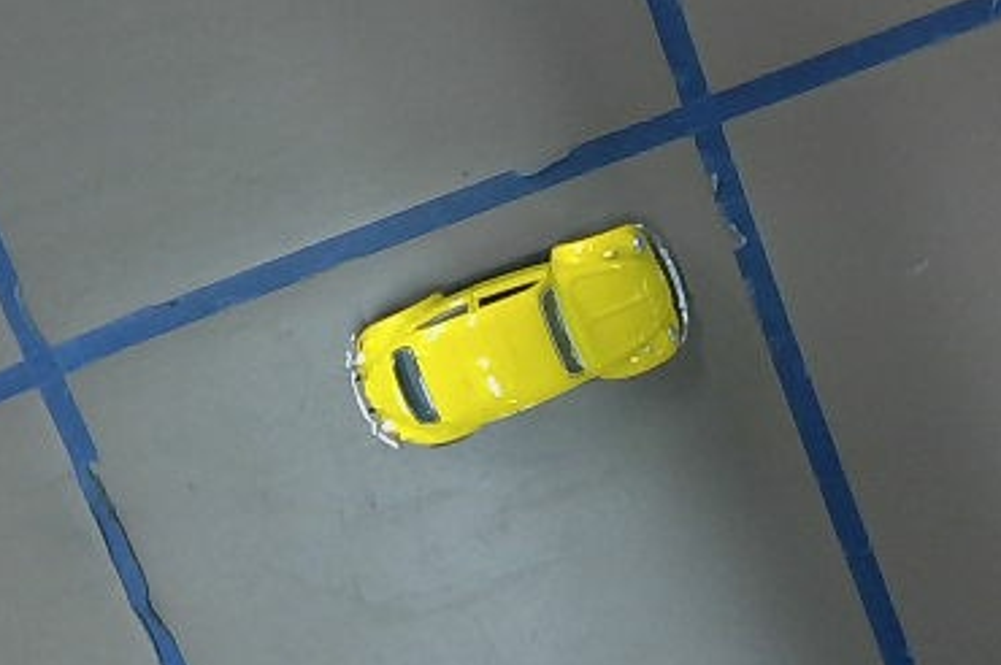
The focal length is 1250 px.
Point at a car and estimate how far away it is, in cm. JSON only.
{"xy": [469, 358], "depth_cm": 37.0}
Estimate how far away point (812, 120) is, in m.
0.390
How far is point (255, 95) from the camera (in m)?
0.392
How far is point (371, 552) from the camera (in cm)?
41.6
